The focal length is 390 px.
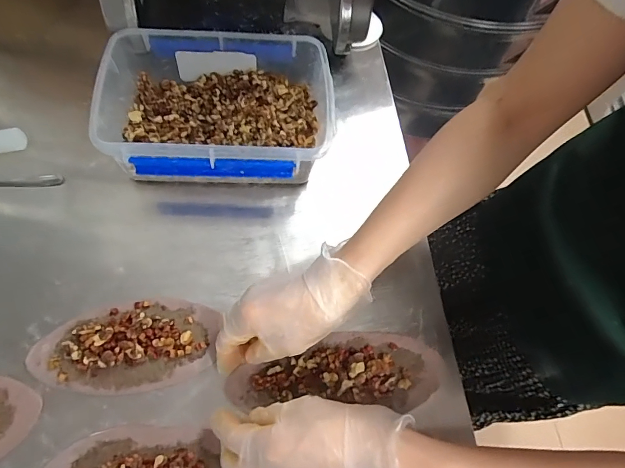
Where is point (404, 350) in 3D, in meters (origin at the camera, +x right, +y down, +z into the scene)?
(0.095, 0.122, 0.412)

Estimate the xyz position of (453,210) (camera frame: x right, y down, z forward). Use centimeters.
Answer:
(12.8, -2.2, 36.4)

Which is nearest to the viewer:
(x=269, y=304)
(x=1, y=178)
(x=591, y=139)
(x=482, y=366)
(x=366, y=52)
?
(x=269, y=304)

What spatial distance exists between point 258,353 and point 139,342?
0.12 meters

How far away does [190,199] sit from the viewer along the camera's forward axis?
1.589ft

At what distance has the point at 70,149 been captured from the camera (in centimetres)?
45.0

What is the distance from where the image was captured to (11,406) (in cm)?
34.6

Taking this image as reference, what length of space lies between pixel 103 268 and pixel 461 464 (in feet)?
1.24

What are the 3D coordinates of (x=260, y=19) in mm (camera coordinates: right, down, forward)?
(-79, -320, 573)

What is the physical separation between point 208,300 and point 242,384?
0.308 feet

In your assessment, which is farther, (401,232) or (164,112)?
(164,112)

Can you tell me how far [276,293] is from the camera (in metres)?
0.33

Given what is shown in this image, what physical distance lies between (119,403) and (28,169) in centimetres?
29.5

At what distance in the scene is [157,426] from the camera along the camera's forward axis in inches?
14.19

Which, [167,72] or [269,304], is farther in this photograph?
[167,72]

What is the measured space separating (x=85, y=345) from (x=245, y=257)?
18.1cm

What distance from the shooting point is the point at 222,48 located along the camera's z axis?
46.4 centimetres

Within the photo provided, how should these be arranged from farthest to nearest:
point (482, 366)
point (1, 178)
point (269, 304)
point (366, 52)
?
point (482, 366)
point (366, 52)
point (1, 178)
point (269, 304)

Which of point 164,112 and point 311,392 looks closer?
point 311,392

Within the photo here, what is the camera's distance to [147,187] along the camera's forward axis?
46.8 centimetres

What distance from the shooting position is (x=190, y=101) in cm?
48.2

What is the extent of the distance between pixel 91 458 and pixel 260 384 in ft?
0.54

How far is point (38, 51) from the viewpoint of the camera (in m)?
0.72
